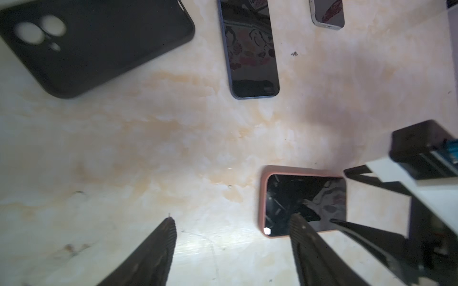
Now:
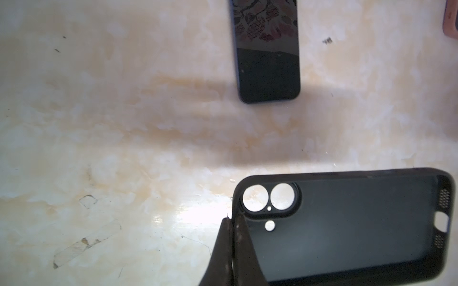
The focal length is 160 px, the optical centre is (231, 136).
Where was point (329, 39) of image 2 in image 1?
[295, 53]
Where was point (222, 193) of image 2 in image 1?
[220, 182]
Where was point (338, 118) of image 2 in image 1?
[309, 113]
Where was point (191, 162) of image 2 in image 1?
[190, 152]
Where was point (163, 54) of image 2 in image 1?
[164, 53]
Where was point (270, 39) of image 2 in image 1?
[253, 48]
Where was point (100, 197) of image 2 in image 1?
[92, 193]
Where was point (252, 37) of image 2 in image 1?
[239, 45]
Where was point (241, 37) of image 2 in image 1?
[231, 45]
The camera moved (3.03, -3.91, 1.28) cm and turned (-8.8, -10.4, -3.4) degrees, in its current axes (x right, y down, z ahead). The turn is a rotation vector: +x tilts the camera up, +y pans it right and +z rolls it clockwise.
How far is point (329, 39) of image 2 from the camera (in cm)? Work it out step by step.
Same point in image 1: (295, 53)
Lens distortion: small, but non-square pixels can throw off triangulation
Depth ≈ 18.9 cm
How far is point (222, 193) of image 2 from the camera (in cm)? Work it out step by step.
Same point in image 1: (220, 182)
Lens distortion: small
Corrected for the turn = (220, 182) rotated by (8.8, 10.4, 3.4) degrees = (247, 157)
Disparity in y = 157 - 193 = -36 px
Pixels from centre = 157 - 136 = 21 px
Depth = (focal length · move down - pixels from centre · move ahead) / disparity = (160 · (-3.91) - 21 · 1.28) / (-36) = (-625.6 - 26.88) / (-36) = -652.48 / (-36) = 18.1 cm
